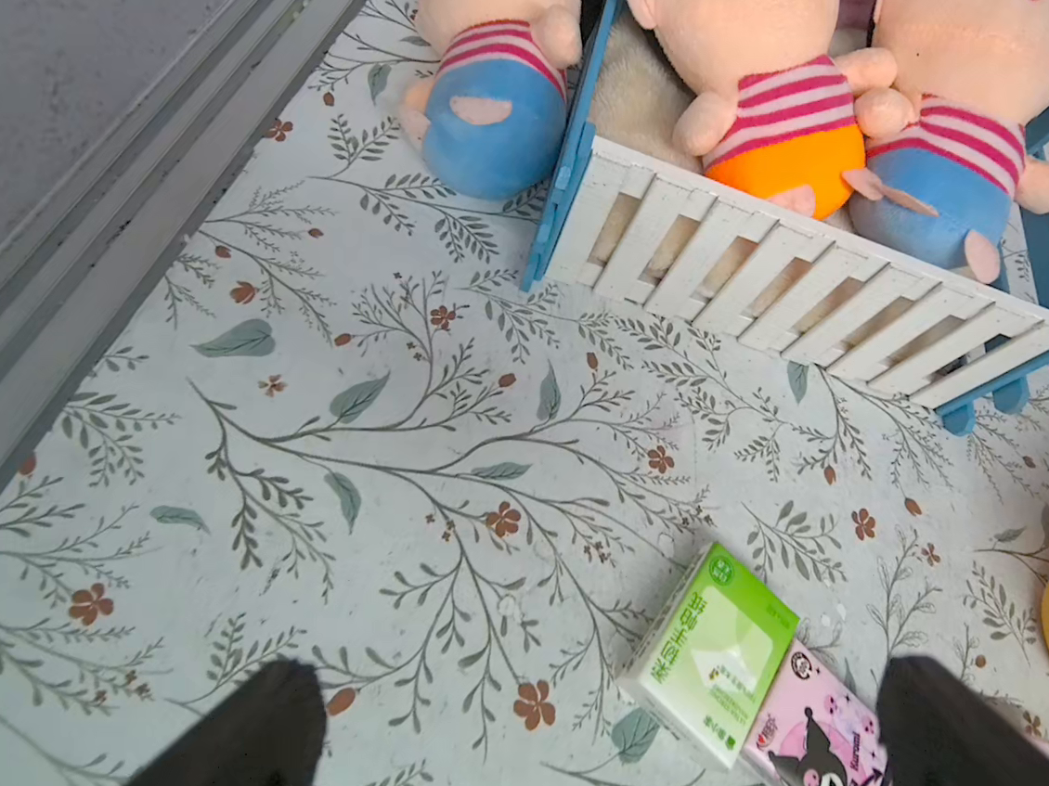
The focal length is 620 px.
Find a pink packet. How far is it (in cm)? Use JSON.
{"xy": [811, 747], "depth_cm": 27.3}
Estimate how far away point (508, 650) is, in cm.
27.6
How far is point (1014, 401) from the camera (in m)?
0.375
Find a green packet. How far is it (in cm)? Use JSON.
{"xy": [705, 662], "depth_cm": 27.3}
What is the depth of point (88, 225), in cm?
31.5
